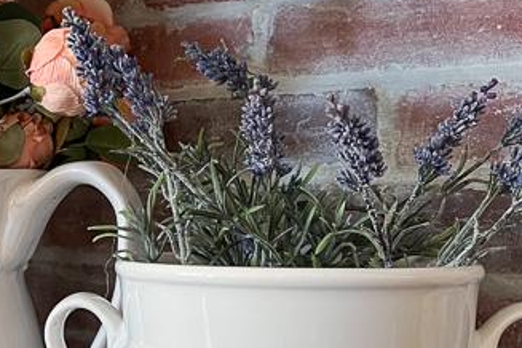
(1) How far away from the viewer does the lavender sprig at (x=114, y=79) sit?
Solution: about 79.2 centimeters
